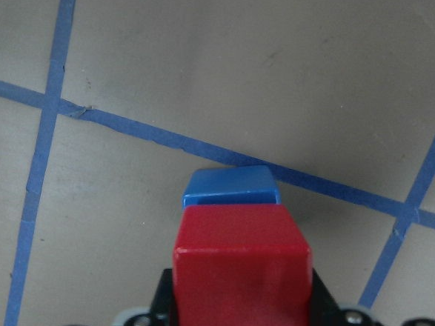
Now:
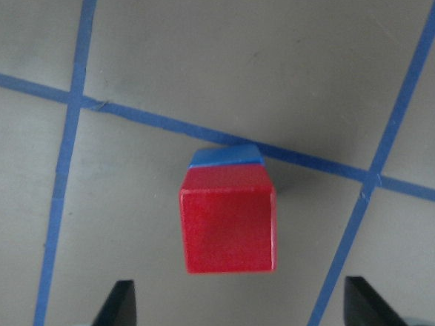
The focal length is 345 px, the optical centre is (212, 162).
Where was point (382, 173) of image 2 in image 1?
[421, 207]
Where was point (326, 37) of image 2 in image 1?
[360, 38]
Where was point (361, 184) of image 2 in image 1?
[394, 218]
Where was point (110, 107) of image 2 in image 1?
[93, 114]
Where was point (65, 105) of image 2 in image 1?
[39, 110]
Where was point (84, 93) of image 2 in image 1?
[62, 96]
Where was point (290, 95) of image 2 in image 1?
[313, 107]
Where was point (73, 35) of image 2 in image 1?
[51, 25]
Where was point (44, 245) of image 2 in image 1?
[10, 275]
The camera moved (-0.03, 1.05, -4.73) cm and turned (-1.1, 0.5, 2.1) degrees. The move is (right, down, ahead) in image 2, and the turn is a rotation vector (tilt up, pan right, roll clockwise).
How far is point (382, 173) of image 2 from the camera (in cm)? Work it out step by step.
In image 1: (421, 207)
Lens distortion: small
Corrected for the turn = (421, 207) rotated by (1.1, -0.5, -2.1) degrees = (418, 192)
Disparity in x = 418 − 382 = 36 px
Pixels from centre = 418 − 212 = 206 px
Depth = (focal length × move right − pixels from centre × move ahead) / disparity = (345 × (-0.03) − 206 × (-4.73)) / 36 = (-10.35 − (-974.38)) / 36 = 964.03 / 36 = 26.8 cm
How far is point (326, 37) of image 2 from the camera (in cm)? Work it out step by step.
In image 1: (360, 38)
Lens distortion: small
Corrected for the turn = (360, 38) rotated by (1.1, -0.5, -2.1) degrees = (353, 26)
Disparity in x = 353 − 326 = 27 px
Pixels from centre = 353 − 212 = 141 px
Depth = (focal length × move right − pixels from centre × move ahead) / disparity = (345 × (-0.03) − 141 × (-4.73)) / 27 = (-10.35 − (-666.93)) / 27 = 656.58 / 27 = 24.3 cm
